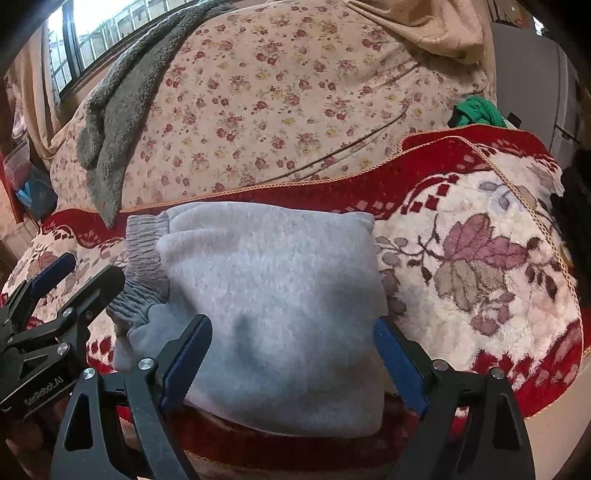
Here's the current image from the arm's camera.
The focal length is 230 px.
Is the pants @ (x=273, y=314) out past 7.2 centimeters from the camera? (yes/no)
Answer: yes
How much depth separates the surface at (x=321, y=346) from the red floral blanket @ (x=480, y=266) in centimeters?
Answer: ~7.6 centimeters
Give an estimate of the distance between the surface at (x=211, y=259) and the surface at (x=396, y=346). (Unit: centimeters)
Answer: ~15.6 centimeters
